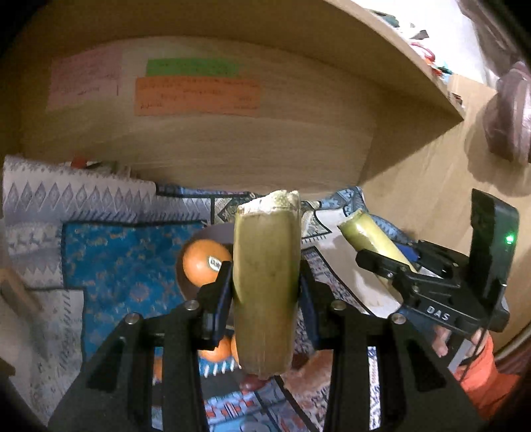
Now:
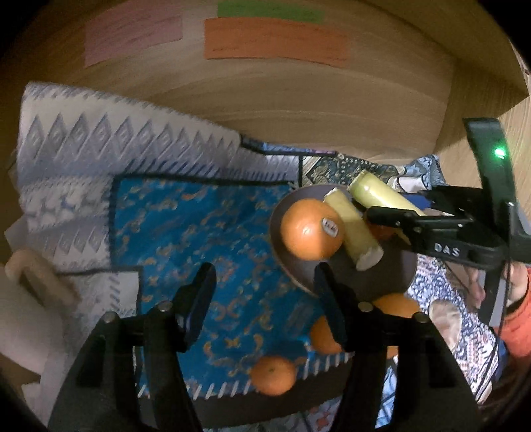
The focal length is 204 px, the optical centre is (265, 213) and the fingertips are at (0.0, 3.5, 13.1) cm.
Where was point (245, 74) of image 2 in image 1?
[167, 127]
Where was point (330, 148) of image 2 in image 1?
[243, 189]
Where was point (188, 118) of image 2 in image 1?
[111, 178]
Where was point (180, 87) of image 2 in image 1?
[115, 138]
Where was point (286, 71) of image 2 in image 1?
[201, 124]
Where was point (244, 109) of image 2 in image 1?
[166, 156]
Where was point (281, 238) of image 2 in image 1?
[183, 270]
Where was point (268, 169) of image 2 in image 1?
[184, 210]
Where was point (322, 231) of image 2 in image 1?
[208, 266]
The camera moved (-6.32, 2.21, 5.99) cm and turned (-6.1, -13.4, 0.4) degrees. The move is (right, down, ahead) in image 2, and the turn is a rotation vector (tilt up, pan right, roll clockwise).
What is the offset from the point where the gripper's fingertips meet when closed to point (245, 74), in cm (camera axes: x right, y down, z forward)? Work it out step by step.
Same point in image 1: (167, 127)
Lens distortion: too large to triangulate
Depth by eye ≈ 22.1 cm
Right of the camera ≈ -2.7 cm
Down from the camera ≈ -18.3 cm
Offset = (right, down, depth) - fingertips = (-2.7, -18.3, 22.1) - (0.0, 3.5, 13.1) = (-2.7, -21.8, 9.0) cm
Between the fingers? no
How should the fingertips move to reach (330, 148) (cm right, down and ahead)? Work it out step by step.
Same point in image 1: (243, 189)
Lens distortion: too large to triangulate
Depth by eye ≈ 32.3 cm
Right of the camera ≈ 11.0 cm
Down from the camera ≈ -11.2 cm
Offset = (right, down, depth) - fingertips = (11.0, -11.2, 32.3) - (0.0, 3.5, 13.1) = (11.0, -14.7, 19.2) cm
Between the fingers? no
